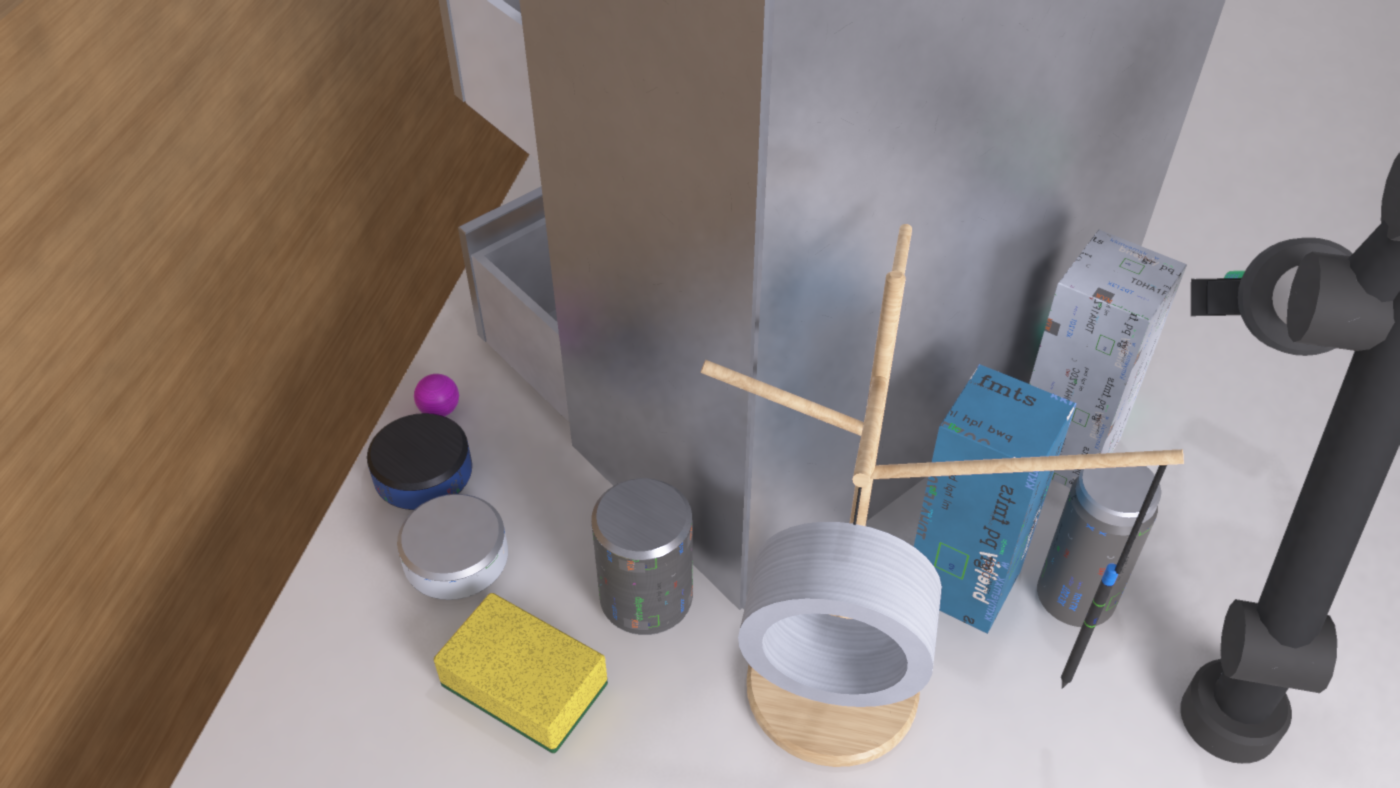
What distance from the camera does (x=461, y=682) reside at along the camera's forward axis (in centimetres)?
91.2

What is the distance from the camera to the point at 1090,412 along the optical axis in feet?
3.285

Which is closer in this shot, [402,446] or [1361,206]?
[402,446]

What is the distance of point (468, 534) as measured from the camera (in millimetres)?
995

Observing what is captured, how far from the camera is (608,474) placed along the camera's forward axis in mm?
1068

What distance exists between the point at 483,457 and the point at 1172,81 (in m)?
0.637

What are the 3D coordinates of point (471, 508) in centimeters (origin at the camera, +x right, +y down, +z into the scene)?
(-18.5, 9.3, 101.3)

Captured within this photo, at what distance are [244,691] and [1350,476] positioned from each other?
77.6 centimetres

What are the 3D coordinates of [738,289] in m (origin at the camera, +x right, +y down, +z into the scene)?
(0.023, -0.062, 0.747)

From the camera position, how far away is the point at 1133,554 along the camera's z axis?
0.905m

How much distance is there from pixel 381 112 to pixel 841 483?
0.718m

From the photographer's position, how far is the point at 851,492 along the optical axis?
3.254 ft

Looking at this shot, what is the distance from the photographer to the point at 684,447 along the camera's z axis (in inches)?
36.16

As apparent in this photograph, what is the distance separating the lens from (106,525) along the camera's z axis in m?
1.027

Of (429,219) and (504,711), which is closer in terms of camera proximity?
(504,711)

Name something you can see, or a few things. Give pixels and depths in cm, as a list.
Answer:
- can (643,555): 89.3 cm
- sponge (522,671): 90.8 cm

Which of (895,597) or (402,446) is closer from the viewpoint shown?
(895,597)

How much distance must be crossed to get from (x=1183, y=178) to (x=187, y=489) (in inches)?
41.84
